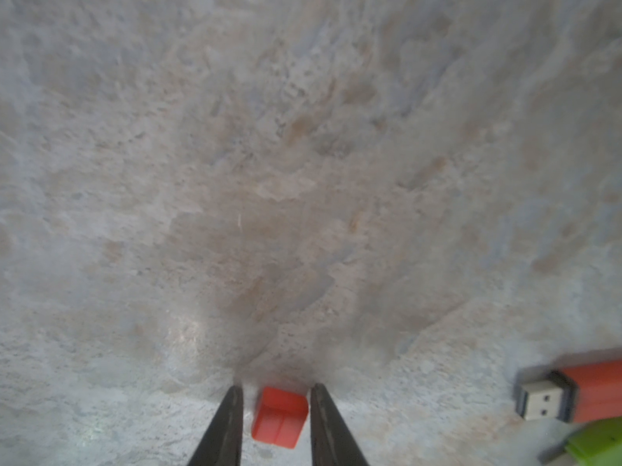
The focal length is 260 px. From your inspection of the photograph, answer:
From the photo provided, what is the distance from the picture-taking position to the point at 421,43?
0.073 m

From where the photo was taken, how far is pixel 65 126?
0.208ft

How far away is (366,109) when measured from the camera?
75 mm

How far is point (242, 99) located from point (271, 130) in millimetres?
10

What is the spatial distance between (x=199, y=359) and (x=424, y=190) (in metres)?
0.089

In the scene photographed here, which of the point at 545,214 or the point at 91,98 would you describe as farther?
the point at 545,214

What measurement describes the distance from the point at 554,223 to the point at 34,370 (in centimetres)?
17.8

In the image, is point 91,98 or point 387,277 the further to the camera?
point 387,277

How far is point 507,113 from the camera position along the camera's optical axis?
3.20 inches

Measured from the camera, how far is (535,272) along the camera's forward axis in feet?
0.313

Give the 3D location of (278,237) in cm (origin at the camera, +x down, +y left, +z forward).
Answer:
(0.2, 1.1, 8.0)

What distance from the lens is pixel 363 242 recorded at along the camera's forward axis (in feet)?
0.276

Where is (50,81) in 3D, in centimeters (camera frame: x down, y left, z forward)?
(-3.7, 6.7, 6.1)

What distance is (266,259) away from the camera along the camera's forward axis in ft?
0.265

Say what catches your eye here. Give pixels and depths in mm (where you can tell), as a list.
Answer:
- red cap (279,417): 86 mm
- tabletop (278,162): 74 mm
- red usb drive (601,393)
- green drive (621,439)

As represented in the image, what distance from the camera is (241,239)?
78mm

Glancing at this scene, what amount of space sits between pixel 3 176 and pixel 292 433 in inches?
4.57
